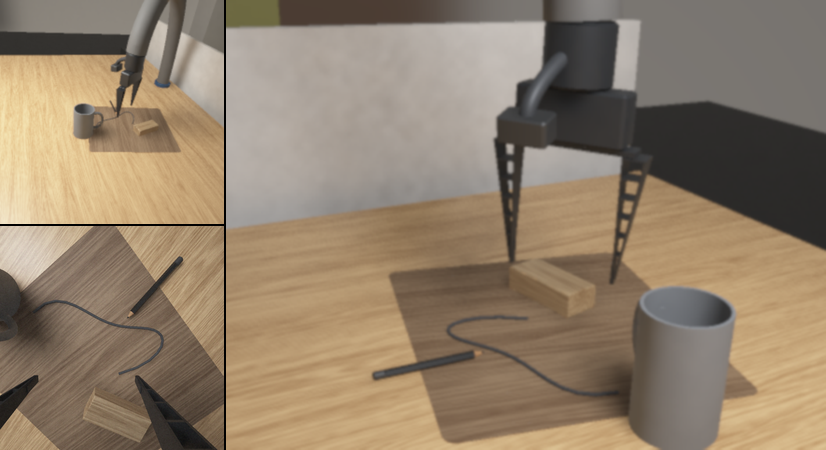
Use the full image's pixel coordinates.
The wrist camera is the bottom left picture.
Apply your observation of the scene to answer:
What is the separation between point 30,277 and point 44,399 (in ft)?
0.61

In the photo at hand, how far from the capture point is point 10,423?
0.754ft

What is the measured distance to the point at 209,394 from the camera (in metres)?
0.25

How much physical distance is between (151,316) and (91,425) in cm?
20.2

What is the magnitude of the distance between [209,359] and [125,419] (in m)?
0.16

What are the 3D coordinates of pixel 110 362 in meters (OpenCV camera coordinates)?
(-0.003, 0.039, 0.226)

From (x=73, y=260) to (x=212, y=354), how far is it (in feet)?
0.83

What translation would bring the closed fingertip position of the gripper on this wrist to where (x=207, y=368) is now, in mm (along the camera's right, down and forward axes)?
(176, 7, 92)

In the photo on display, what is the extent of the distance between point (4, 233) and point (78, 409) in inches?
10.88

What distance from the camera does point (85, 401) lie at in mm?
233

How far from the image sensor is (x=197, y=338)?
0.757 ft

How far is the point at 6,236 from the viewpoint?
186 millimetres

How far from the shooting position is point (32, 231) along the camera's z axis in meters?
0.19

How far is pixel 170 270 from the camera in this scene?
7.98 inches

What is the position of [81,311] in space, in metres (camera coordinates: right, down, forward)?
(-0.046, -0.038, 0.210)

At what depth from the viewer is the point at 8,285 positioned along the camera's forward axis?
0.17 meters

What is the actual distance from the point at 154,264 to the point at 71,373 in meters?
0.20

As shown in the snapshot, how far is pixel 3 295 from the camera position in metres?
0.16

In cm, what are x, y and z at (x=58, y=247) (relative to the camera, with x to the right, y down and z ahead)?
(-7.4, -12.3, 19.4)
